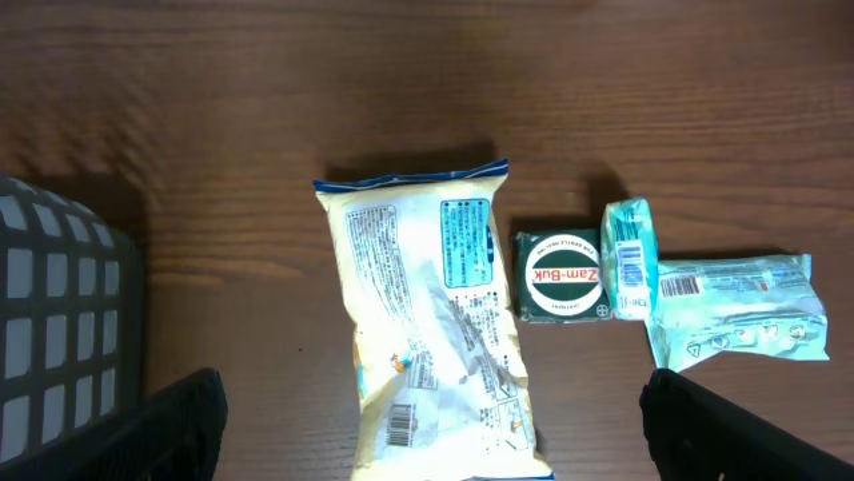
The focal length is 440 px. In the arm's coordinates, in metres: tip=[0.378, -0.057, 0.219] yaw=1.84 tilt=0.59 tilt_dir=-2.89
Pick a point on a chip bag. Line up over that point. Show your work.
Chip bag: pixel (434, 333)
Where the gripper would land: (423, 332)
Offset right in the picture ≈ 0.006 m
Offset up in the picture ≈ -0.001 m
Picture right, in the arm's axes = (cos(yaw), sin(yaw)) = (cos(1.84), sin(1.84)) = (-0.266, 0.964)
Picture up, in the arm's axes = (-sin(yaw), cos(yaw)) = (-0.964, -0.266)
Move = offset right × picture right + offset up × picture up = 0.006 × (-0.266, 0.964) + (-0.001) × (-0.964, -0.266) = (-0.001, 0.006) m
Target = tip + move = (0.378, -0.057) + (-0.001, 0.006) = (0.377, -0.051) m
Distance to move = √((-0.001)² + 0.006²) = 0.006 m
Lined up before the move (within 0.02 m)? 0.006 < 0.02, so yes
